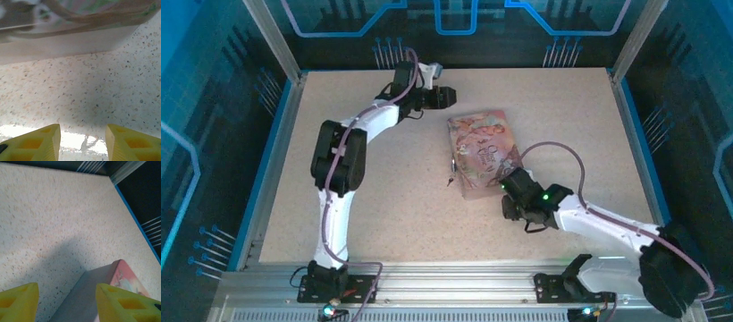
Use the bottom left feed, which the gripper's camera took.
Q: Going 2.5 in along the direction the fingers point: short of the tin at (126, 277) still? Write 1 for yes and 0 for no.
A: 1
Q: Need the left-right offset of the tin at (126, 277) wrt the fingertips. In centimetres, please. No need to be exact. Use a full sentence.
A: The left/right displacement of the tin at (126, 277) relative to the tool tip is 9 cm to the right.
